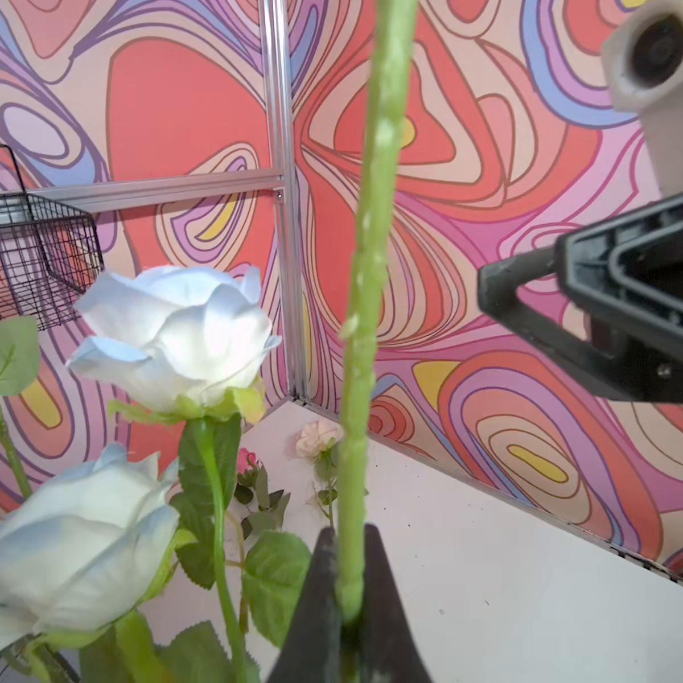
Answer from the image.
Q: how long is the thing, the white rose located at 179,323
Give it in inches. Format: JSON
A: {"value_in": 2.7}
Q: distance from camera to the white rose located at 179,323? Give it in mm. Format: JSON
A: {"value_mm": 120}
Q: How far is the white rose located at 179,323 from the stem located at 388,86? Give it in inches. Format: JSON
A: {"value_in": 3.8}
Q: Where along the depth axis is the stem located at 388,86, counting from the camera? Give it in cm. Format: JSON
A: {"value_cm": 4.6}
